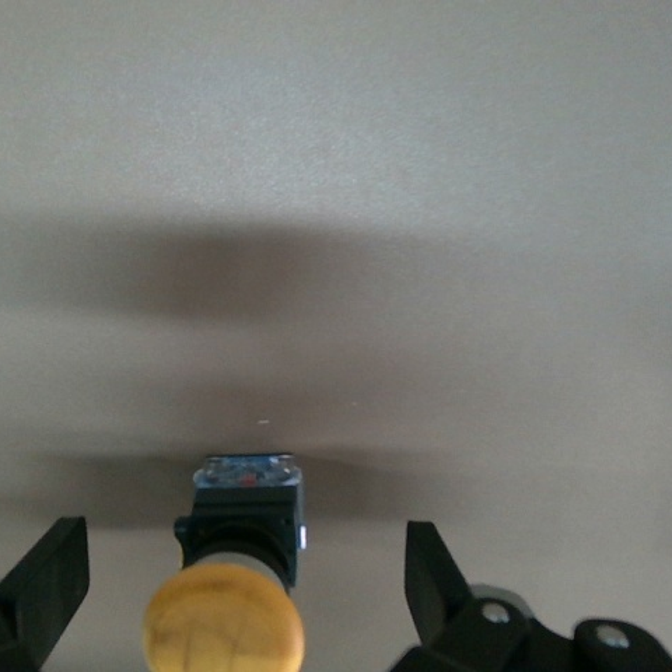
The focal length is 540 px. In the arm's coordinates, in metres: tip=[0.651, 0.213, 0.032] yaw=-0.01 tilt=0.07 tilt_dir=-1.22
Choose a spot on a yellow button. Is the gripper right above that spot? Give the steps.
Yellow button: at (223, 625)
Where the gripper would land: (252, 535)
Error right in the picture: about -0.006 m
Error up in the picture: about 0.002 m
Picture right, in the arm's axes = (cos(yaw), sin(yaw)) = (cos(-0.01), sin(-0.01)) = (1.000, -0.010)
Picture up, in the arm's axes = (-sin(yaw), cos(yaw)) = (0.010, 1.000)
Move = error right * picture right + error up * picture up = -0.006 * (1.000, -0.010) + 0.002 * (0.010, 1.000) = (-0.006, 0.002) m
New position = tip + move = (0.651, 0.213) + (-0.006, 0.002) = (0.645, 0.215) m
Length of the move = sqrt((-0.006)^2 + 0.002^2) = 0.006 m
Lined up (within 0.02 m)? 0.006 < 0.02, so yes
